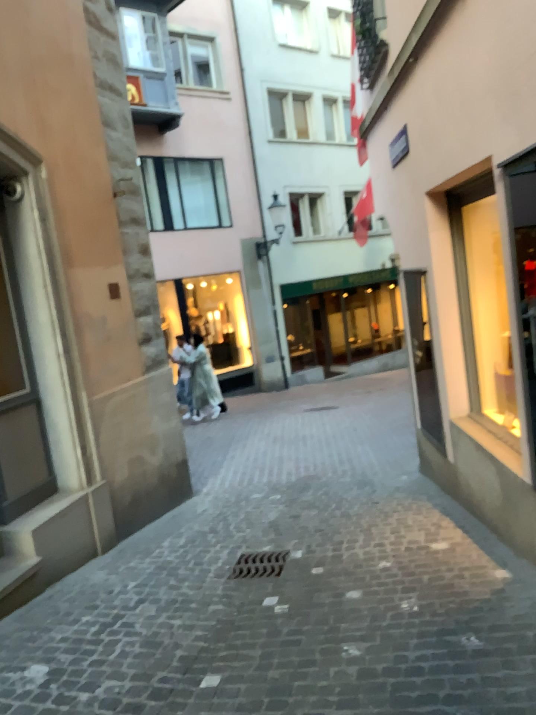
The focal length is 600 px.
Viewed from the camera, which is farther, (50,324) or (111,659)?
(50,324)

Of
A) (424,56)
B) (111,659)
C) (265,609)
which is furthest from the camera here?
(424,56)

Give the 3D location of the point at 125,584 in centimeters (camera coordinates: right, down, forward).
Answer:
(-92, 152, 392)

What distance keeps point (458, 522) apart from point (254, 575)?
4.99ft

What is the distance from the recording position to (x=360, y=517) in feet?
15.6

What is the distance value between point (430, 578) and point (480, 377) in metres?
1.70

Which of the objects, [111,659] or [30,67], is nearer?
[111,659]

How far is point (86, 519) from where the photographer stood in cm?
450

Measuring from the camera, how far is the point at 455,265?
4.63m

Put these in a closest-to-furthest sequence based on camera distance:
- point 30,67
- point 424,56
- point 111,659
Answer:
point 111,659 < point 424,56 < point 30,67

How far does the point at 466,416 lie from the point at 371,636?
7.29 feet

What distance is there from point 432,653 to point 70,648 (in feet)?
5.89

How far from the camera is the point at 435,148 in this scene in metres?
3.96

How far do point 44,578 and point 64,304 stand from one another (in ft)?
6.38

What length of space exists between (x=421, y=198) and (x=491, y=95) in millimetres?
1546

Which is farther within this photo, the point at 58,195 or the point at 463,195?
the point at 58,195

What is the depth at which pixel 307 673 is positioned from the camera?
263 centimetres

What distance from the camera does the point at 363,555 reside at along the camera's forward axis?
13.0 ft

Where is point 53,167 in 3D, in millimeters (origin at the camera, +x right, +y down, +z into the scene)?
(-1637, -1395, 4613)

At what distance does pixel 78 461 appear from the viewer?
4.59 meters

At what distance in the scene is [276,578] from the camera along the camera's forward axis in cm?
383

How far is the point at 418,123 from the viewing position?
4309mm

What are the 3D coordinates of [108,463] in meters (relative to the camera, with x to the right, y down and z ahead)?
(-1.28, 0.93, 4.90)
